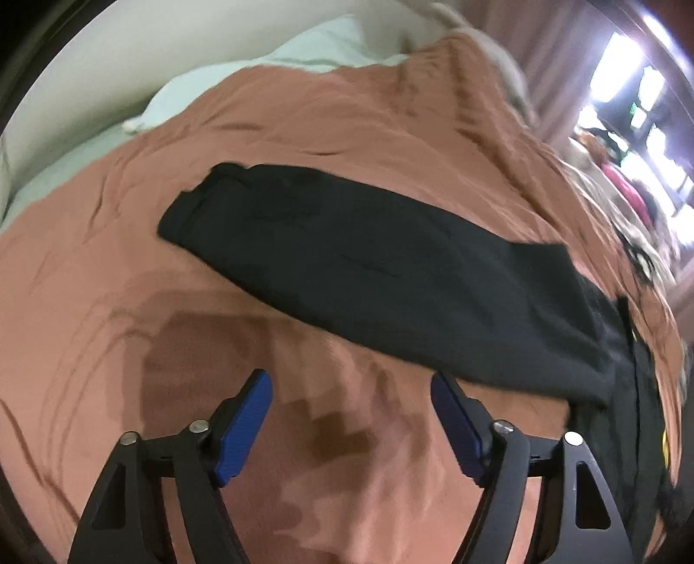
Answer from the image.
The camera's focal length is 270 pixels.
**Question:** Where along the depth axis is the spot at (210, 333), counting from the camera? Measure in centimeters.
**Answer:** The spot at (210, 333) appears at a camera distance of 13.1cm.

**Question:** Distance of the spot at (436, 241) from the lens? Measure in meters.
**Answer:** The distance between the lens and the spot at (436, 241) is 0.211m.

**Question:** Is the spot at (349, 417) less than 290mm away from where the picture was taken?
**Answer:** yep

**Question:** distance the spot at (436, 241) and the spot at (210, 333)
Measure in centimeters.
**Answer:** Straight-line distance, the spot at (436, 241) to the spot at (210, 333): 18.2cm.

